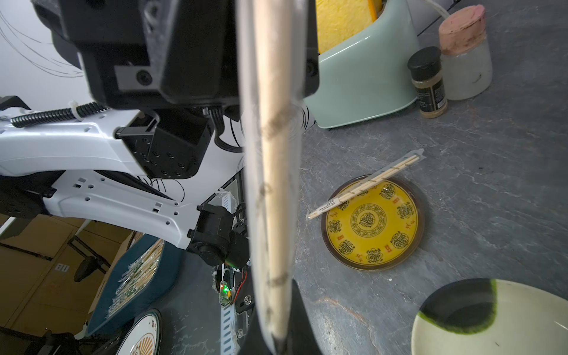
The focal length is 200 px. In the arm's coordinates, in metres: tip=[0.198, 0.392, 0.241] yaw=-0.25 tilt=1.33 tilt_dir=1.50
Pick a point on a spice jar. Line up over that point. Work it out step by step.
Spice jar: pixel (424, 65)
Spot straight below the gripper: (400, 353)
Offset right in the picture ≈ 0.176 m
Offset up in the picture ≈ 0.278 m
Picture right, in the arm's axes = (cos(yaw), sin(yaw)) = (cos(-0.25), sin(-0.25)) = (0.969, -0.247)
Picture up, in the arm's axes = (-sin(yaw), cos(yaw)) = (0.247, 0.969)
Move = offset right × picture right + offset up × picture up = 0.176 × (0.969, -0.247) + 0.278 × (0.247, 0.969) = (0.239, 0.226) m
Target = tip + move = (0.198, 0.392) + (0.239, 0.226) = (0.437, 0.618) m
Distance to move = √(0.239² + 0.226²) = 0.329 m
Lined up before the move (within 0.02 m)? 0.329 ≥ 0.02, so no
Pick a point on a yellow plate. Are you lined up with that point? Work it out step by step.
Yellow plate: pixel (373, 228)
Spot straight below the gripper: (400, 353)
Offset right in the picture ≈ 0.020 m, ignoring height (the point only appears left of the landing spot because of the viewpoint)
Offset up in the picture ≈ 0.137 m
Picture right, in the arm's axes = (cos(yaw), sin(yaw)) = (cos(-0.25), sin(-0.25)) = (0.969, -0.247)
Picture up, in the arm's axes = (-sin(yaw), cos(yaw)) = (0.247, 0.969)
Move = offset right × picture right + offset up × picture up = 0.020 × (0.969, -0.247) + 0.137 × (0.247, 0.969) = (0.053, 0.128) m
Target = tip + move = (0.198, 0.392) + (0.053, 0.128) = (0.251, 0.520) m
Distance to move = √(0.053² + 0.128²) = 0.139 m
Lined up (within 0.02 m)? 0.139 ≥ 0.02, so no
